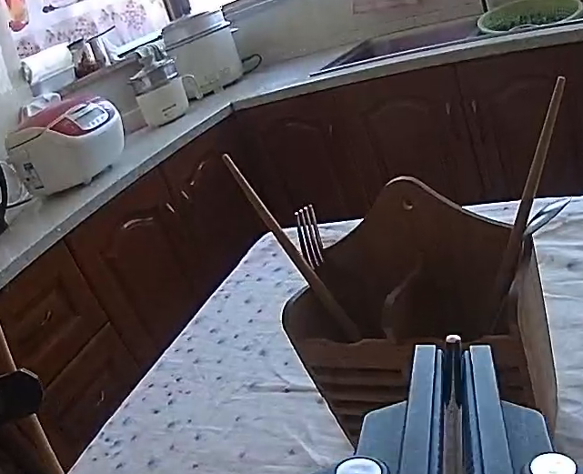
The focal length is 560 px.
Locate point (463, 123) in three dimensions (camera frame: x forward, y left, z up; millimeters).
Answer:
(1374, -436, 295)

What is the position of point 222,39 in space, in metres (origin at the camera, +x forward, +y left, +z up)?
(1.994, 0.284, 0.719)

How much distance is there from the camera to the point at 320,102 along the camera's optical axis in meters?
1.547

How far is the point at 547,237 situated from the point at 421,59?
929 mm

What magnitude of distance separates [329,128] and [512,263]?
4.327 feet

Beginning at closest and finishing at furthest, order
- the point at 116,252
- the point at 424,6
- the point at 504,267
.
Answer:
1. the point at 504,267
2. the point at 116,252
3. the point at 424,6

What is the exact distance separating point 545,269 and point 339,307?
0.243 m

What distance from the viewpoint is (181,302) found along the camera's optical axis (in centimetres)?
150.1

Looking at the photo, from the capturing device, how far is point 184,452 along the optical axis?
1.547ft

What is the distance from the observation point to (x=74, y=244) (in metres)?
1.238

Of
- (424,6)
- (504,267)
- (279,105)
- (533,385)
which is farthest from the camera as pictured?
(424,6)

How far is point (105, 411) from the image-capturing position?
1.254 metres

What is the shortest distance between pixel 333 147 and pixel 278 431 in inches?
48.61

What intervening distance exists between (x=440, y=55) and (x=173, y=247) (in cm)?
85.3

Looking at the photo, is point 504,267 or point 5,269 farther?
point 5,269

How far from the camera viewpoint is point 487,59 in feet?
4.117

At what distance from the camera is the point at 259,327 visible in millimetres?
606

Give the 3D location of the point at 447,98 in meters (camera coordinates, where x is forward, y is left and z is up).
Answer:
(1.358, -0.390, 0.354)

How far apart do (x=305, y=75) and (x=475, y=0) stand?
620 millimetres

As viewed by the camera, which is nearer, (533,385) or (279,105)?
(533,385)

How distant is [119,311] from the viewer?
133.4cm

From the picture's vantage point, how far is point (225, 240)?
1.657m

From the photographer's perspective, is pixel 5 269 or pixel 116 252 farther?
pixel 116 252
